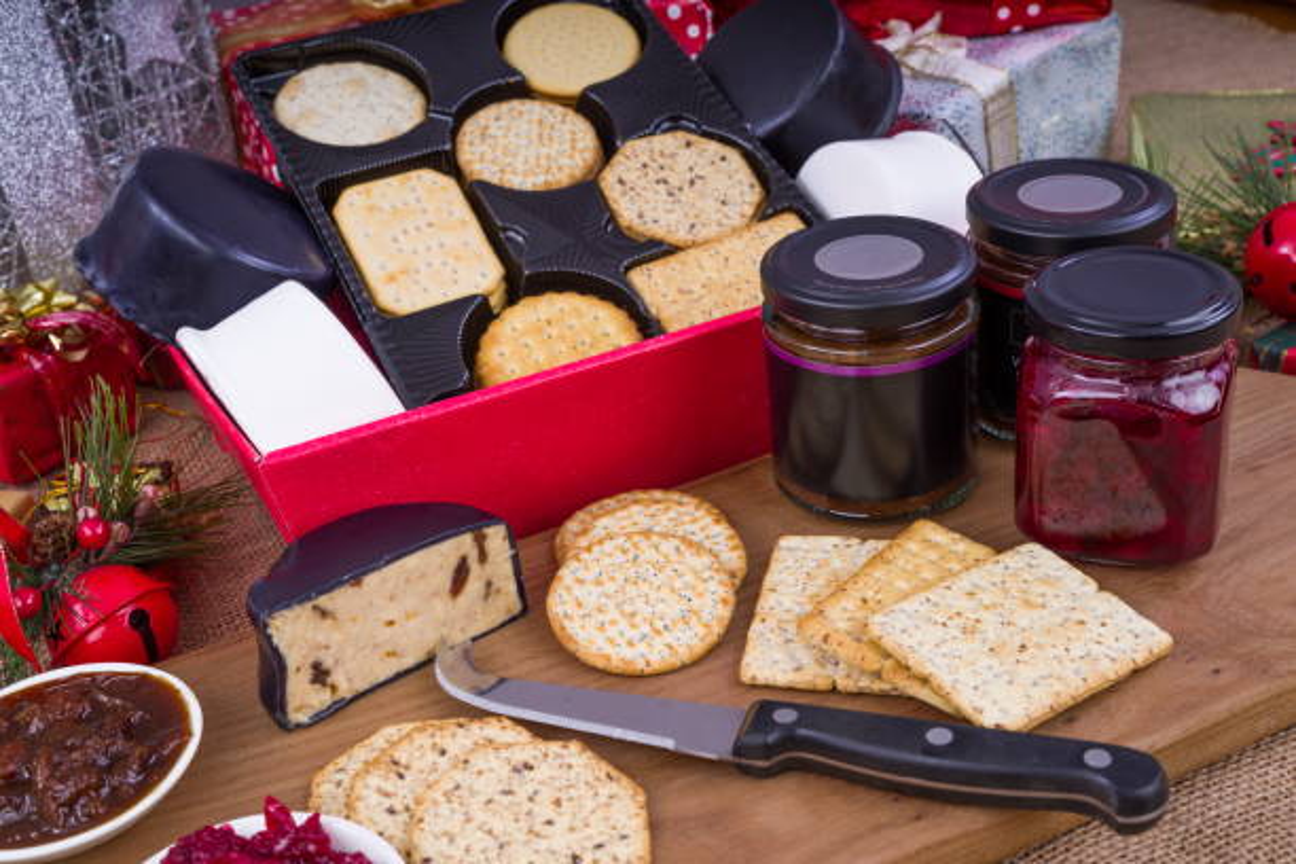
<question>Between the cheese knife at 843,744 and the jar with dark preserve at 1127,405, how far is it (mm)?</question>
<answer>132</answer>
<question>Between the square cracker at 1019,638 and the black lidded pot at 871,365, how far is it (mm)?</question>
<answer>99</answer>
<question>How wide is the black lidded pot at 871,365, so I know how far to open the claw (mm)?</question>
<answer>64</answer>
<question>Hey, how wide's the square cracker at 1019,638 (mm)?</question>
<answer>53</answer>
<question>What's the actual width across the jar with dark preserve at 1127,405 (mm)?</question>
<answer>61</answer>
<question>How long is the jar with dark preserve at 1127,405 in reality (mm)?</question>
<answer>94</answer>
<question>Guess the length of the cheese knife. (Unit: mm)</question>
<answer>207</answer>
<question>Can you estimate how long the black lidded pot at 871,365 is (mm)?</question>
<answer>96</answer>
